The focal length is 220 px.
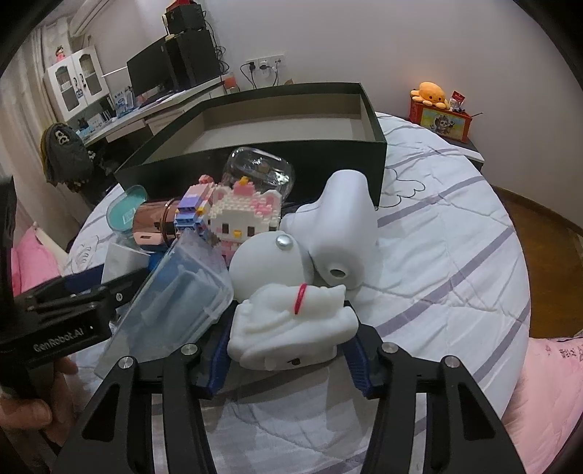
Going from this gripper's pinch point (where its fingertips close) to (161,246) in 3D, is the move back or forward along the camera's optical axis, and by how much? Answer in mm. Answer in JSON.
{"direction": "forward", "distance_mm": 21}

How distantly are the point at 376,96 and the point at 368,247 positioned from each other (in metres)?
1.35

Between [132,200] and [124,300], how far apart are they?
126 millimetres

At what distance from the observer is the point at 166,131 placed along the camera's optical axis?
0.866ft

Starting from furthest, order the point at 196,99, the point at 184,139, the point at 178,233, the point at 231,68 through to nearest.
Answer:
1. the point at 231,68
2. the point at 196,99
3. the point at 184,139
4. the point at 178,233

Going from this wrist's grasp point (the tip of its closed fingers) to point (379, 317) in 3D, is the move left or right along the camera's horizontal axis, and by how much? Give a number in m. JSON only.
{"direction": "right", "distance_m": 0.050}

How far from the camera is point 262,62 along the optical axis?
1.00m

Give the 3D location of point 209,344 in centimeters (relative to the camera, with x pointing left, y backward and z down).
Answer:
(3.1, -8.0, 3.8)

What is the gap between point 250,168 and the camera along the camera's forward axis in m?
0.13

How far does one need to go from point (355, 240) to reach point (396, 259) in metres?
0.05

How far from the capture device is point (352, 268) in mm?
108

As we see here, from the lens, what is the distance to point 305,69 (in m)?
1.00

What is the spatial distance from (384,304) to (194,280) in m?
0.10

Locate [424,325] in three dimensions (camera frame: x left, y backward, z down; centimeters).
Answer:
(-7.8, -10.5, 4.3)

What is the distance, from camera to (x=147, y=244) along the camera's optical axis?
0.500ft

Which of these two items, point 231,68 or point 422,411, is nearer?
point 422,411

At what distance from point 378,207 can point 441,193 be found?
0.234ft

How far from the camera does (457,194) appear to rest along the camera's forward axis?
0.16 meters

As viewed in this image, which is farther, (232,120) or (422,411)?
(232,120)

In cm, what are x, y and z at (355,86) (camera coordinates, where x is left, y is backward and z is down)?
(-10.4, -26.8, -25.1)

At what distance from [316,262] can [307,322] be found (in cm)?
3.6

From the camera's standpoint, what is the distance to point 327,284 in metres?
0.12

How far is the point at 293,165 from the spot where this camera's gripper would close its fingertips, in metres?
0.10

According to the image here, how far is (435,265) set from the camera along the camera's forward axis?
12.7 centimetres

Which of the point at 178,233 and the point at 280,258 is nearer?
the point at 280,258

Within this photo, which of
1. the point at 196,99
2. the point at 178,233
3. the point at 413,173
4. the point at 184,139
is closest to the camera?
the point at 178,233

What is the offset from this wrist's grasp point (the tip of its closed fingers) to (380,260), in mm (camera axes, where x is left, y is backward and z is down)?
(-60, -8, -29)
